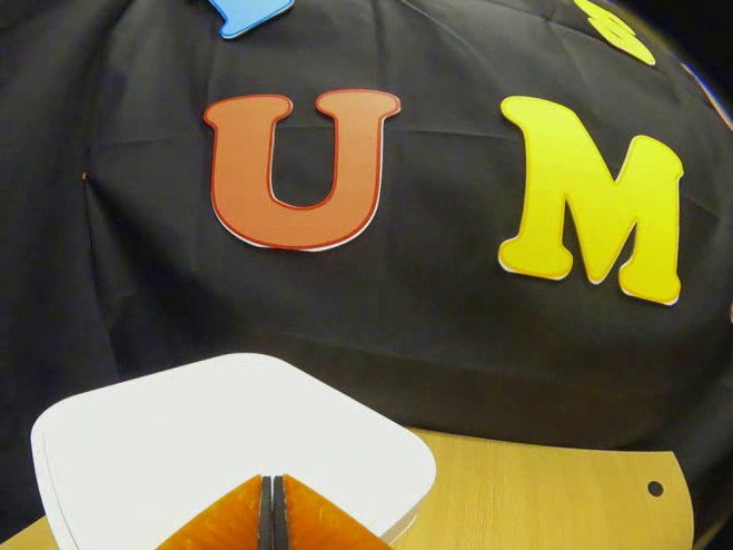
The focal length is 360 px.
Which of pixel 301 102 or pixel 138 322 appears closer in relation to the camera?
pixel 301 102

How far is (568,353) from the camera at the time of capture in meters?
0.451

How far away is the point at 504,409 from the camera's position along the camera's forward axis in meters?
0.492

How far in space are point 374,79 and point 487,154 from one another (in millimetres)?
199

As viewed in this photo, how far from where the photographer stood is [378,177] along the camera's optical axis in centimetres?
47.0

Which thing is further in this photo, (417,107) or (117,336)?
(117,336)

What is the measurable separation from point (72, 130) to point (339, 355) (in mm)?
707

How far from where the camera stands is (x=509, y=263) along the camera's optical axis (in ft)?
1.484

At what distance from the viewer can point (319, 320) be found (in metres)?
0.500

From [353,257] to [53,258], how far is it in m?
0.552

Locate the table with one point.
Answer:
[546, 547]

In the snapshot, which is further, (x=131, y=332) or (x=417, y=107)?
(x=131, y=332)

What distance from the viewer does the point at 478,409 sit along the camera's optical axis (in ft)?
1.638

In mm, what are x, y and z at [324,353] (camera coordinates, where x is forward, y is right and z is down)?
(508, -61, 130)

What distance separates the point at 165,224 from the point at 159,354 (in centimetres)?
27.9

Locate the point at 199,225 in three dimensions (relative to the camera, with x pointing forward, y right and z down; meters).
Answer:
(0.513, -0.256, -0.097)

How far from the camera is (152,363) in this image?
0.571 metres

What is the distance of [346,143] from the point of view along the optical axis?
473 millimetres
